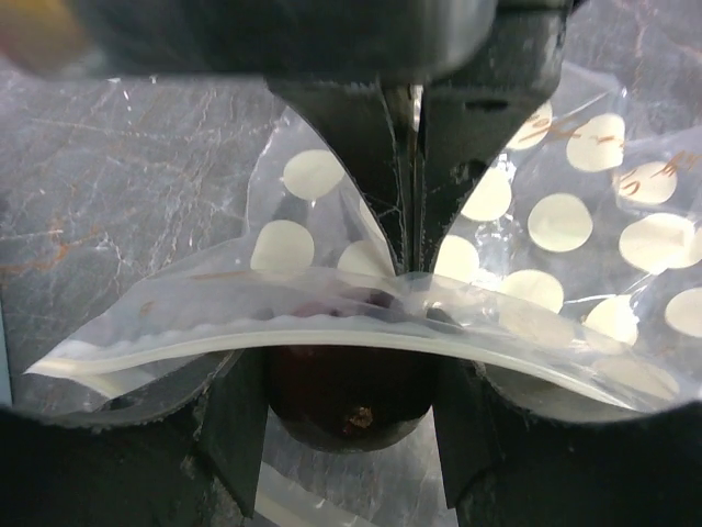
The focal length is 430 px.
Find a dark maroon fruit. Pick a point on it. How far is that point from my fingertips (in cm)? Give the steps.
Where the fingertips would meet: at (350, 318), depth ≈ 14.9 cm
Dark maroon fruit: at (340, 397), depth ≈ 11.4 cm
Forward = object depth − fingertip depth = 11.4 − 14.9 = -3.5 cm
Right of the fingertips ≈ -0.2 cm
Down from the fingertips ≈ 1.7 cm
Straight-line distance = √(forward² + right² + down²) = √((-3.5)² + (-0.2)² + 1.7²) = 3.9 cm
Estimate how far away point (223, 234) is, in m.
0.213
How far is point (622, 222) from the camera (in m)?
0.224
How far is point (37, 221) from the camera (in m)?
0.216
